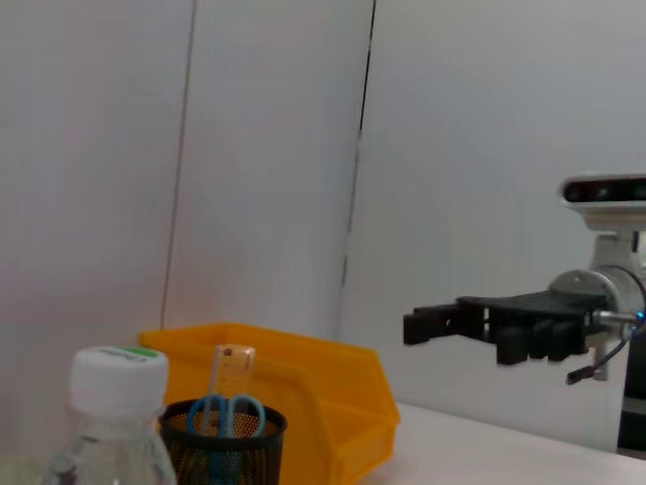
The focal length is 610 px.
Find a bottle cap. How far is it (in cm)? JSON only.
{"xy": [115, 383], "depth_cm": 20.2}
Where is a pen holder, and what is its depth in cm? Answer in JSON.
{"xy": [205, 460], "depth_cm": 36.4}
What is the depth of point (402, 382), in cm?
91.8
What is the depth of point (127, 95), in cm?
53.2
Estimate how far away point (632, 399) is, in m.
2.126
